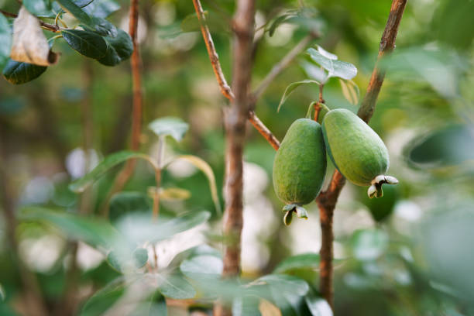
What's the minimum gripper opening that fits around the green feijoa fruit at (300, 164)? [centimeters] Number only.
2.8
For my lab report, what is the width of the pair of hanging fruit at (342, 153)? [centimeters] Number only.
6.2
How long is the green feijoa fruit at (300, 164) please? [centimeters] Number only.
5.2
